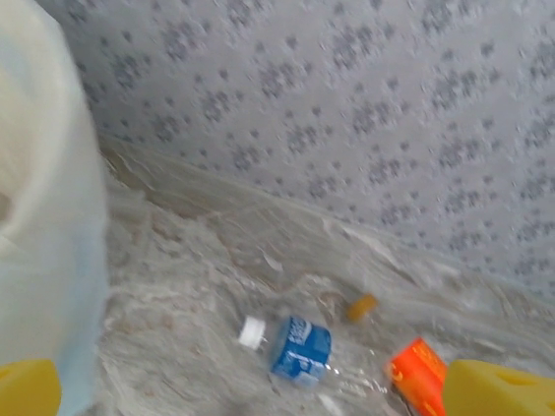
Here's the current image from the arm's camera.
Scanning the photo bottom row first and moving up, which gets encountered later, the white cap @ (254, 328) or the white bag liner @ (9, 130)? the white bag liner
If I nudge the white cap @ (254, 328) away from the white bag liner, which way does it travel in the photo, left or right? right
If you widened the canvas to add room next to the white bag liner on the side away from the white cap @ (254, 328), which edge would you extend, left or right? left
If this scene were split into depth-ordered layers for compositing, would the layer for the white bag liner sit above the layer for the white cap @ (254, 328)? yes
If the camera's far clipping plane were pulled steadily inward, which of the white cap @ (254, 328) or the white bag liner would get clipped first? the white cap
